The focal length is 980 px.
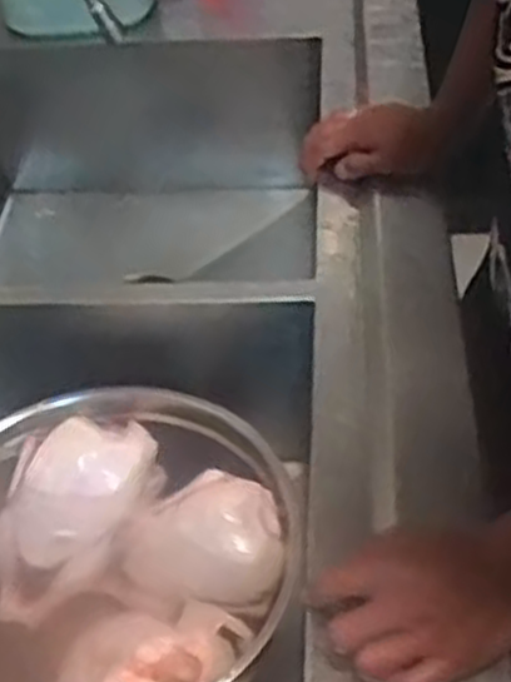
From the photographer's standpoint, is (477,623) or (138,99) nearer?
(477,623)

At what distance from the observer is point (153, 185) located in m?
1.393

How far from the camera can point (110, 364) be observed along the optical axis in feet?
3.190

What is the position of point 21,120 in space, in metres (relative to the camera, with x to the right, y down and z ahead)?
(-0.311, -0.293, 1.303)

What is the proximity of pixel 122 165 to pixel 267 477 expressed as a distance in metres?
0.701

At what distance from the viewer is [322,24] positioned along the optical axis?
1210 mm

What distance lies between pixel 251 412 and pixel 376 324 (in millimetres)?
182

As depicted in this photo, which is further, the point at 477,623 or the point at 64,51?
the point at 64,51

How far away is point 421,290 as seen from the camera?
2.877 feet

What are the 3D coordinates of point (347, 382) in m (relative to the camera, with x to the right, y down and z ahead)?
(0.073, 0.033, 0.775)

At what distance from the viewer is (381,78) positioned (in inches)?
42.13

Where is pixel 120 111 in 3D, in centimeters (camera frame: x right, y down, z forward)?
(-17.9, -30.5, 130.6)

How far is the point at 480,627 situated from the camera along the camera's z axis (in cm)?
55.6

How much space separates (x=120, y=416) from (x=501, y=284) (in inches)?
13.68

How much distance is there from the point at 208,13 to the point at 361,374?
766mm

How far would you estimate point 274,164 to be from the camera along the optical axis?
133.3 centimetres

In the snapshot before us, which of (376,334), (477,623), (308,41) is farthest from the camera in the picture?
(308,41)

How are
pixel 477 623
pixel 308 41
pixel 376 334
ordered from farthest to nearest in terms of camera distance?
pixel 308 41 > pixel 376 334 > pixel 477 623

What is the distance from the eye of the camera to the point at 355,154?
95.5cm

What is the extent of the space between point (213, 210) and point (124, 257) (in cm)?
15.9

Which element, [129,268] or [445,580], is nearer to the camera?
[445,580]

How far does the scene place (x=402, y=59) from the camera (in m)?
1.113

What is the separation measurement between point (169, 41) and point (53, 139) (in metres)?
0.225
